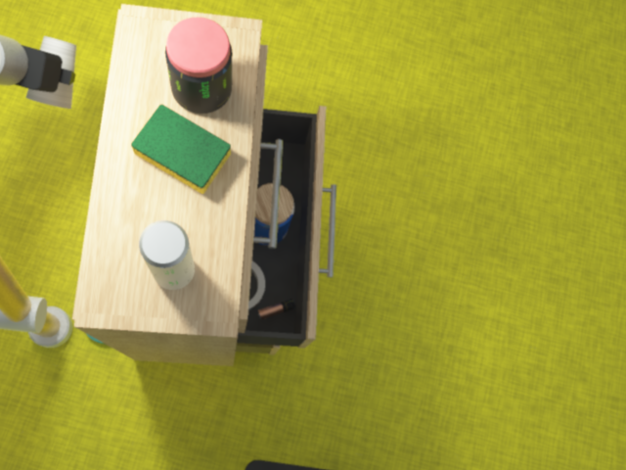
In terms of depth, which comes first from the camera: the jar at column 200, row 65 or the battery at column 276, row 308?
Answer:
The jar.
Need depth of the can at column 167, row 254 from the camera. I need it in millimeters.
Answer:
660 mm.
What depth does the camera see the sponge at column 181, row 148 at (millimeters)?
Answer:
806 mm.
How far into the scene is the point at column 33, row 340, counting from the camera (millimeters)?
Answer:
1202 mm.
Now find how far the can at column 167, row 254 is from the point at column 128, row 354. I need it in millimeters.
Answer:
540 mm.
